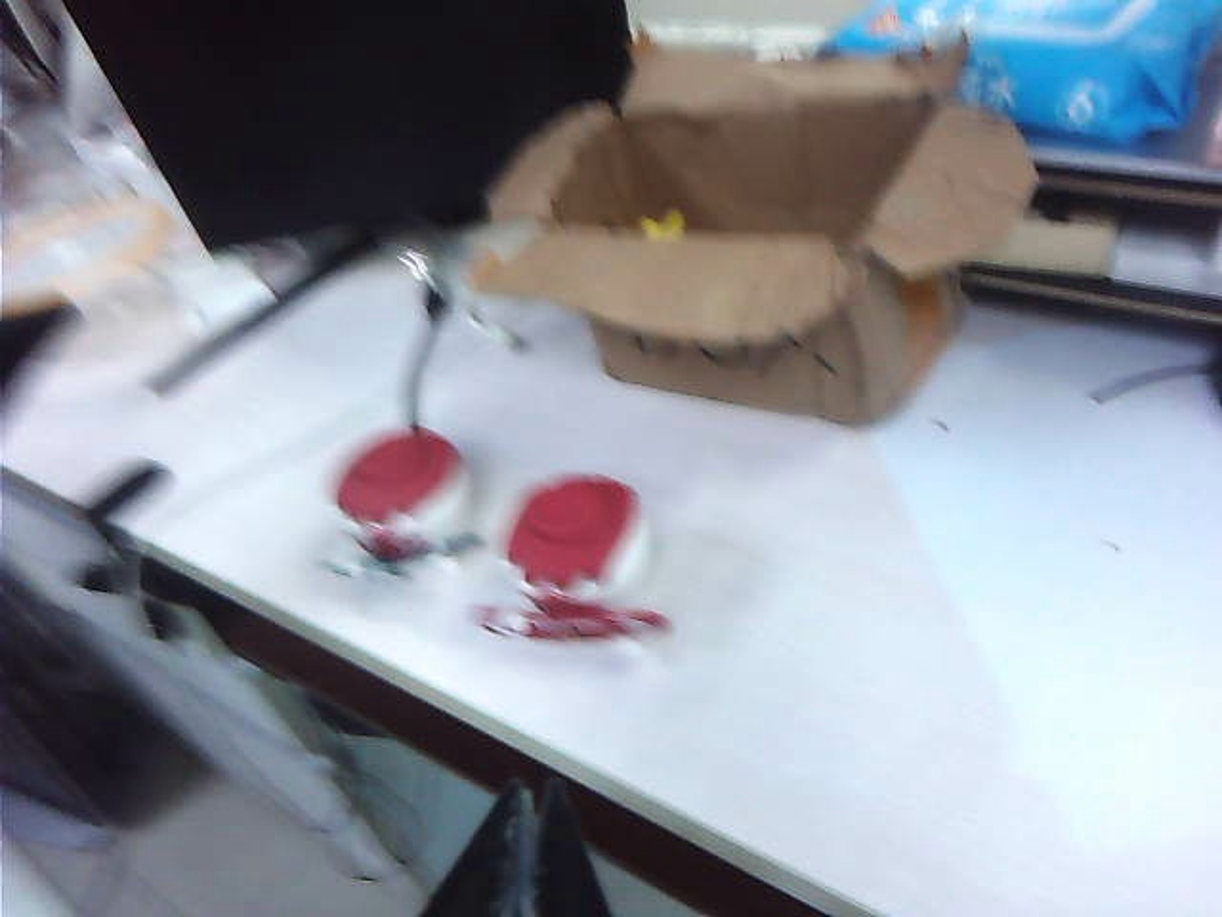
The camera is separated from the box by 49 centimeters.
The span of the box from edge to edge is 19 centimeters.
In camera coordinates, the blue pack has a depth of 43 centimeters.
